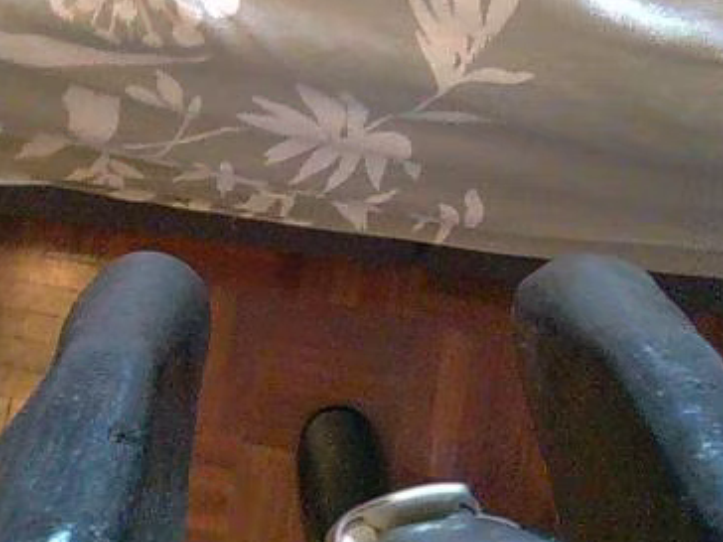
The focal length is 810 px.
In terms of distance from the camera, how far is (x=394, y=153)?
0.37 meters

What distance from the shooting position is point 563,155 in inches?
13.54

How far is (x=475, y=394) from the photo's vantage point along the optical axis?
0.68 metres

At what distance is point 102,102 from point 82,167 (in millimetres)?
79

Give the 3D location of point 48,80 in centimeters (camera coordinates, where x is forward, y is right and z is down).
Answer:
(33.6, -13.7, -8.3)

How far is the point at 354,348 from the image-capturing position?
0.68 meters

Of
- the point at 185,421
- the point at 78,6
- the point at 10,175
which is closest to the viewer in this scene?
the point at 185,421

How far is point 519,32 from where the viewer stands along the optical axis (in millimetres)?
297

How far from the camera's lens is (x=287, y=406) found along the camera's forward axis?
674 mm

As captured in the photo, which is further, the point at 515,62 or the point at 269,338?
the point at 269,338

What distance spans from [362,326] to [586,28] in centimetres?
42.3

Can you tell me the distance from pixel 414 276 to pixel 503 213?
293mm

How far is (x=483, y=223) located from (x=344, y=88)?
0.419 ft

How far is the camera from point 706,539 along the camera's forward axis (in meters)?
0.06

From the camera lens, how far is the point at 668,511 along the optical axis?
0.224 feet

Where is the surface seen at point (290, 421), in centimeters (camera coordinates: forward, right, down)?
(67.3, -6.1, 12.7)

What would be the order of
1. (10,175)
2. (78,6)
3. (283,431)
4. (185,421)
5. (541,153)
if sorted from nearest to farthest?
1. (185,421)
2. (78,6)
3. (541,153)
4. (10,175)
5. (283,431)

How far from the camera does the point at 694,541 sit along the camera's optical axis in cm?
6.4

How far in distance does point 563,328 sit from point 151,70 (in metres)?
0.27

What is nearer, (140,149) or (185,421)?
(185,421)

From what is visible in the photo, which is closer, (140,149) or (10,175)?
(140,149)

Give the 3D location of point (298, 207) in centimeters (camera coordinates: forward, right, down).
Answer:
(44.0, -3.6, -3.5)

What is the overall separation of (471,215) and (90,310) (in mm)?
341
